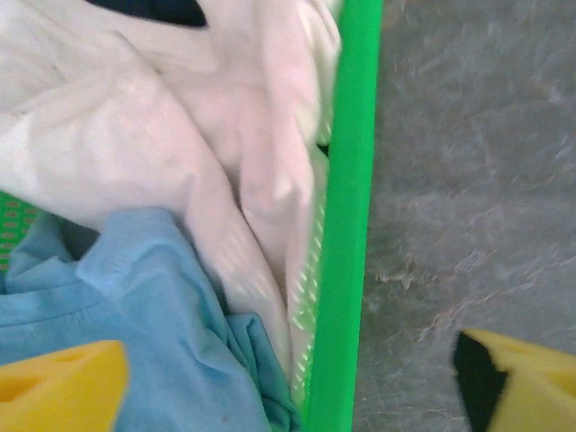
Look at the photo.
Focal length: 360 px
**Question:** Taking x to grow rightward, would the offset dx = x_object - x_centre for the crumpled off-white t-shirt at (180, 136) be positive or negative?
**Answer:** negative

**Question:** If one sentence says the crumpled off-white t-shirt at (180, 136) is not left of centre and another says the crumpled off-white t-shirt at (180, 136) is not right of centre, which sentence is wrong, the first or the second?
**Answer:** the first

